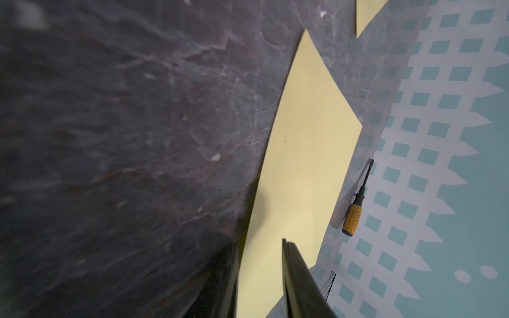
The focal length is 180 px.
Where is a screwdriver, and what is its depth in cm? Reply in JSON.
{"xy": [352, 217], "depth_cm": 32.4}
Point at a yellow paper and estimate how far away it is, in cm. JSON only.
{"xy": [317, 127], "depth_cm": 13.1}
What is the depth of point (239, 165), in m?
0.08
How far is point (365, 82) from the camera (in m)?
0.19
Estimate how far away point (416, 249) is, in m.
0.38
